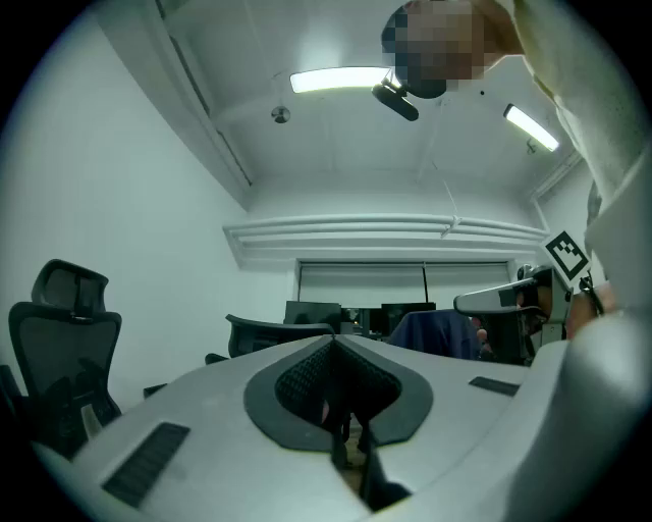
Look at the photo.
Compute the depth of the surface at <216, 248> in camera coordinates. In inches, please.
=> 61.8
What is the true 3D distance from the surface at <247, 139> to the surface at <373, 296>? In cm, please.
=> 289.0
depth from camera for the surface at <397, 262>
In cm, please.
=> 211.5
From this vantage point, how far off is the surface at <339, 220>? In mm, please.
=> 1583
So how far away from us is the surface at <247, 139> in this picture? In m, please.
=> 1.723
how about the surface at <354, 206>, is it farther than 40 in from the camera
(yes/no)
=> Yes.
